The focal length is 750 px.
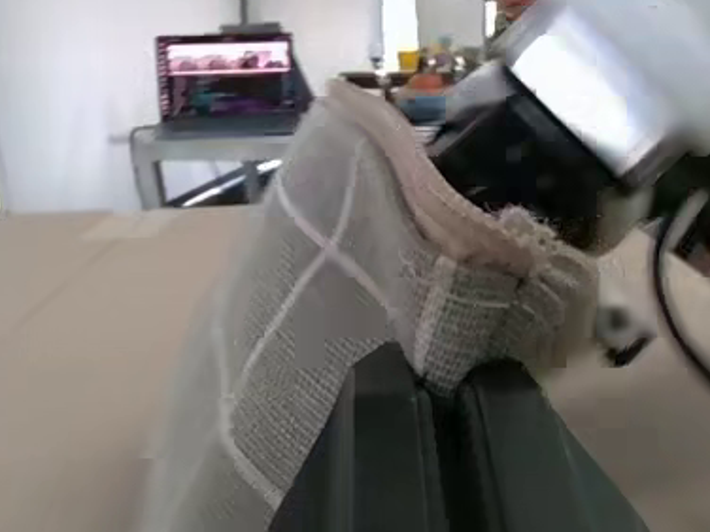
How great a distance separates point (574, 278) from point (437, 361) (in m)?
0.021

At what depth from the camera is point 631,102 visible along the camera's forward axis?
6.91 inches

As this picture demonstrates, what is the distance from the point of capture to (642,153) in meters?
0.178

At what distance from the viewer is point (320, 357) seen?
112 millimetres

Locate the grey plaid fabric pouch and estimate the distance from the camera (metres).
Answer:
[320,346], 0.113 metres

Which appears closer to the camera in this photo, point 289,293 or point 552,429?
point 552,429

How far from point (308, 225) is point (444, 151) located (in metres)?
0.084

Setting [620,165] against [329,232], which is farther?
[620,165]

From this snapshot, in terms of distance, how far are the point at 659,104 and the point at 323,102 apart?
7.8cm

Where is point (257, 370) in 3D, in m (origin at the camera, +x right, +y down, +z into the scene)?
(-0.017, 0.018, 0.126)

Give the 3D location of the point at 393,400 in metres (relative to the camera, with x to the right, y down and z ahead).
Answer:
(0.004, 0.014, 0.077)

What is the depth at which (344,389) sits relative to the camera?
0.080 metres

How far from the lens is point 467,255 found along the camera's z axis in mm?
83

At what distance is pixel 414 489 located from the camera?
6.5 cm

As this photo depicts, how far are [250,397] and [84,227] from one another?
578 millimetres

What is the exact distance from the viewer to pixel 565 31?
17.9 centimetres

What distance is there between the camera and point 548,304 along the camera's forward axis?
8.6 centimetres

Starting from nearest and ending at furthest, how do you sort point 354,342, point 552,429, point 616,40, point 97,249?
point 552,429 < point 354,342 < point 616,40 < point 97,249
